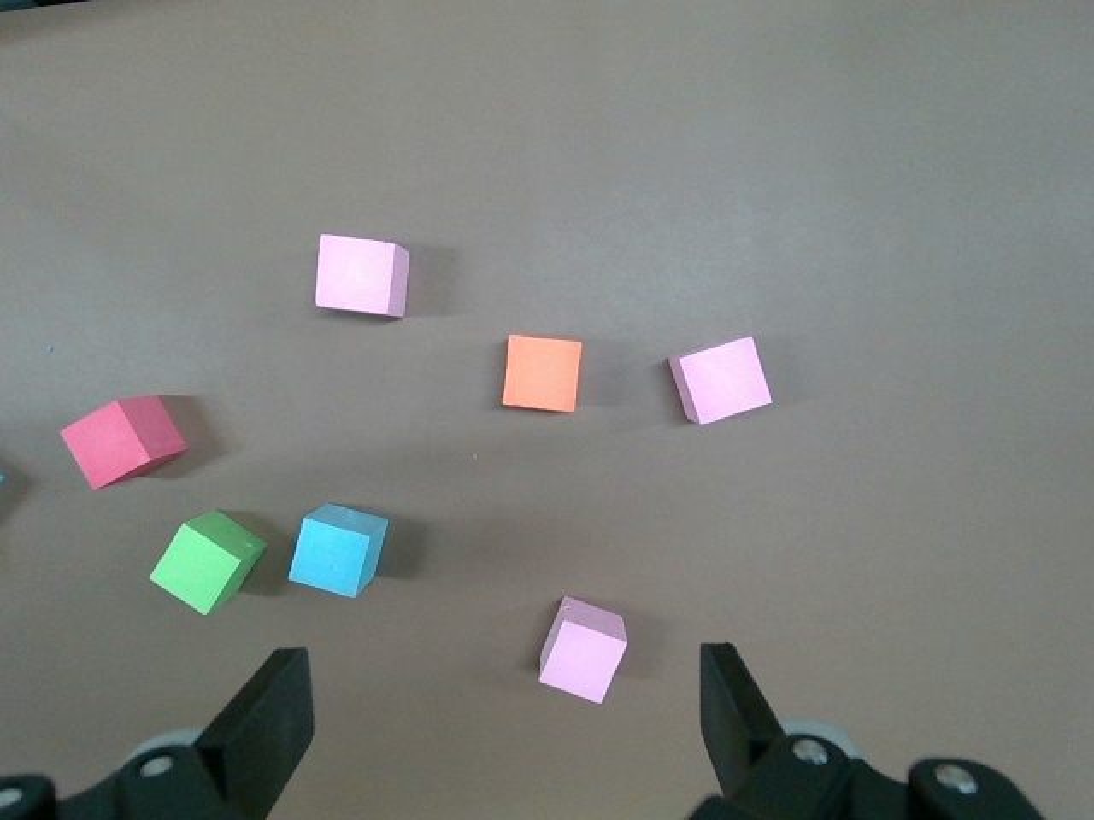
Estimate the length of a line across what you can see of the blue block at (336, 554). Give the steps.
Real size ~ 7.4 cm
Edges: (327, 591), (349, 510)
Size in pixels = sqrt((349 - 327)**2 + (591 - 510)**2) = 84 px
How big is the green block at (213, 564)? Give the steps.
Real size ~ 7.0 cm
Edges: (175, 538), (241, 583)
Size in pixels = sqrt((241 - 175)**2 + (583 - 538)**2) = 80 px
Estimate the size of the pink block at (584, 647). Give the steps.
Real size ~ 7.6 cm
Edges: (568, 690), (599, 609)
Size in pixels = sqrt((599 - 568)**2 + (690 - 609)**2) = 87 px
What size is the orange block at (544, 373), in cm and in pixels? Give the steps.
Real size ~ 6.0 cm
Edges: (507, 370), (578, 377)
Size in pixels = sqrt((578 - 507)**2 + (377 - 370)**2) = 71 px
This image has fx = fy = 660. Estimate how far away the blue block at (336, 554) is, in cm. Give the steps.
Distance from the camera = focal length * real size / size in pixels = 660 * 7.4 / 84 = 58.1 cm
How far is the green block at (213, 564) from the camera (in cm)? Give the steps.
Distance from the camera = focal length * real size / size in pixels = 660 * 7.0 / 80 = 57.8 cm
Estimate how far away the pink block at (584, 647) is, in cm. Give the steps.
Distance from the camera = focal length * real size / size in pixels = 660 * 7.6 / 87 = 57.7 cm
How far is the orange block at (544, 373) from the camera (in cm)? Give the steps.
Distance from the camera = focal length * real size / size in pixels = 660 * 6.0 / 71 = 55.8 cm
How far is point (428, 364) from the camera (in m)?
0.61
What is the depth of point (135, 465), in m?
0.57
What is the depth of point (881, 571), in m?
0.62
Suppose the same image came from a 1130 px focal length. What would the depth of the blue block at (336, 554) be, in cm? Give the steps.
Distance from the camera = focal length * real size / size in pixels = 1130 * 7.4 / 84 = 99.5 cm
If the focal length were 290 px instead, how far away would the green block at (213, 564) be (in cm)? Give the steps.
Distance from the camera = focal length * real size / size in pixels = 290 * 7.0 / 80 = 25.4 cm
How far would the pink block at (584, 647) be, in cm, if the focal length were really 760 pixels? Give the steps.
Distance from the camera = focal length * real size / size in pixels = 760 * 7.6 / 87 = 66.4 cm
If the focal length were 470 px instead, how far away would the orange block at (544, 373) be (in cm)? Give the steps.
Distance from the camera = focal length * real size / size in pixels = 470 * 6.0 / 71 = 39.7 cm
